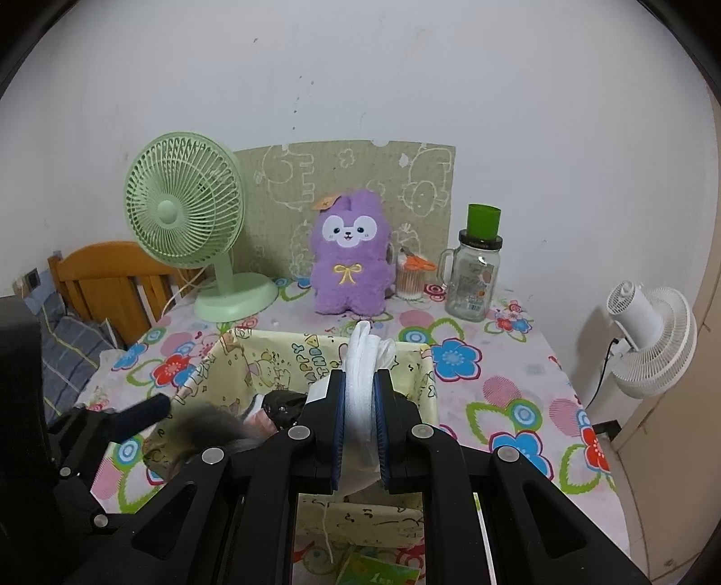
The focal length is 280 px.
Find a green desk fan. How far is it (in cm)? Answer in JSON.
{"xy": [189, 216], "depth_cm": 31.3}
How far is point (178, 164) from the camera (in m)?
0.28
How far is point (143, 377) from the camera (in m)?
0.31
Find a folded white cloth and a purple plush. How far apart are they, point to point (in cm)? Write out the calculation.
Folded white cloth: at (362, 382), depth ≈ 11.4 cm
Purple plush: at (349, 256), depth ≈ 43.3 cm
Offset in the image plane ≈ 11.4 cm
Depth offset = 43.3 − 11.4 = 31.9 cm
Straight-line distance = √(offset in the image plane² + depth offset²) = √(11.4² + 31.9²) = 33.9 cm
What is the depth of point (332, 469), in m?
0.07
